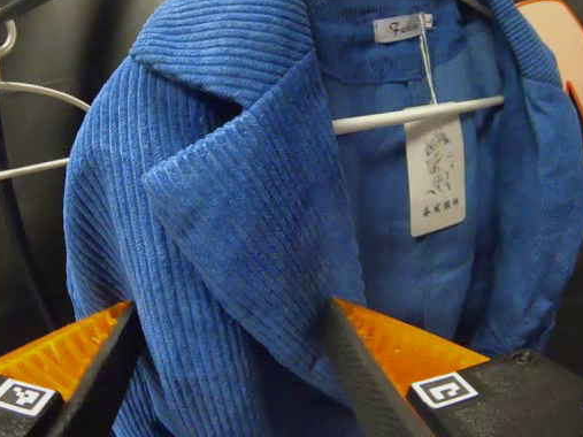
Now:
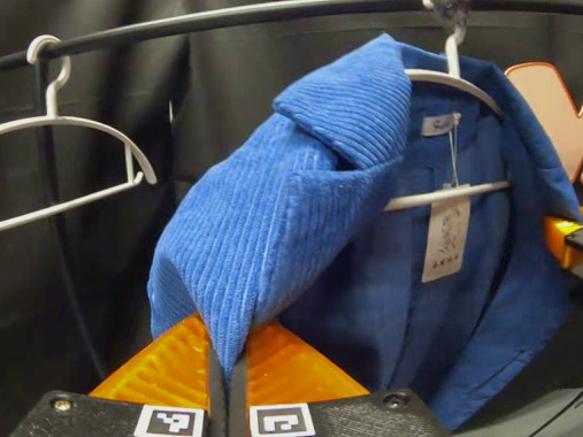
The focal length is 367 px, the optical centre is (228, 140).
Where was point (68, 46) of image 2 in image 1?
[7, 12]
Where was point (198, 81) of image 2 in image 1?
hidden
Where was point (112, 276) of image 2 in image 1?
hidden
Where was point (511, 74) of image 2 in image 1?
[514, 13]
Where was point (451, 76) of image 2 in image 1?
out of view
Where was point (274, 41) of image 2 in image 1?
hidden
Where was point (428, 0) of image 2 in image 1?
out of view
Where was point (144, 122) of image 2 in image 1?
hidden
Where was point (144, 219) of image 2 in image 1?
hidden
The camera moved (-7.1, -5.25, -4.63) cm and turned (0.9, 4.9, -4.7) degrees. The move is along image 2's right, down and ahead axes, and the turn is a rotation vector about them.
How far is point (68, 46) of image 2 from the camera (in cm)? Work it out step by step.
Match in image 1: (7, 12)
Lens distortion: too large to triangulate
Depth by eye ≈ 31.4 cm
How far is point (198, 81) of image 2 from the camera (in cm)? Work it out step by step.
Match in image 1: hidden, so can't triangulate
Depth by eye ≈ 85.2 cm
